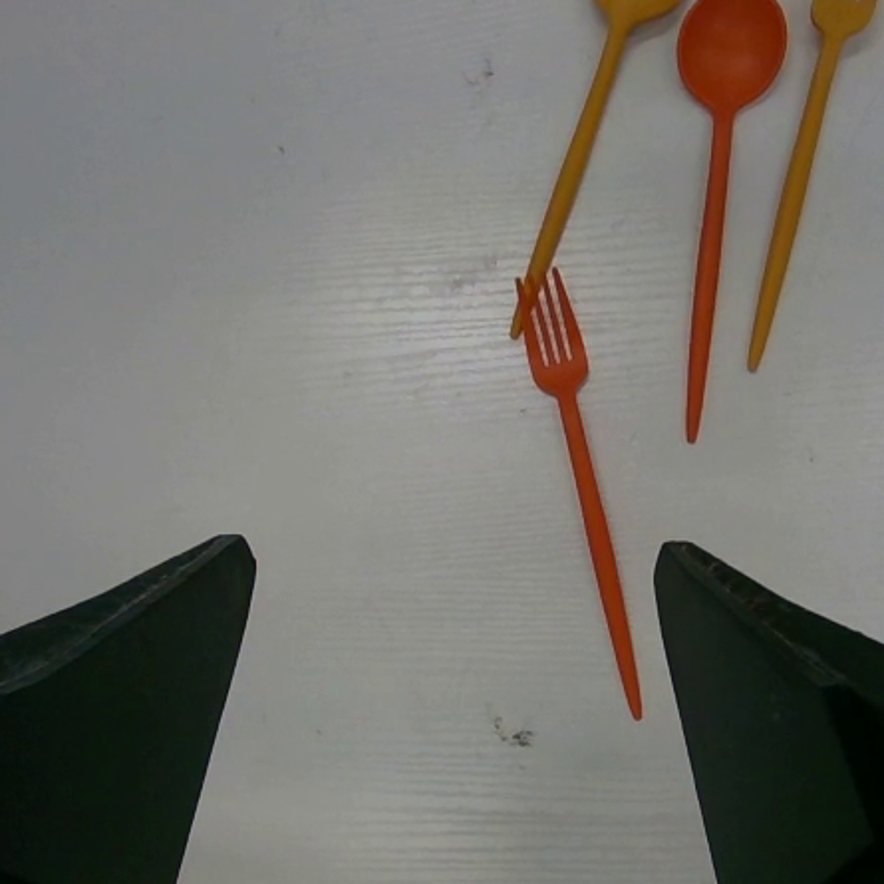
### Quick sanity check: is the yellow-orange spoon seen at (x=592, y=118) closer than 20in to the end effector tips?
yes

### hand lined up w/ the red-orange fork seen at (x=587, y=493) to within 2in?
no

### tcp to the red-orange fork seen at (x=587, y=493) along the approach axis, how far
approximately 4.0in

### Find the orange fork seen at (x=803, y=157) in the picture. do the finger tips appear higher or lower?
lower

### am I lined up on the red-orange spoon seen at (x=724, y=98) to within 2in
no

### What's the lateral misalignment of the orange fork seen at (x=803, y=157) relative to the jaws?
right: 5.1in

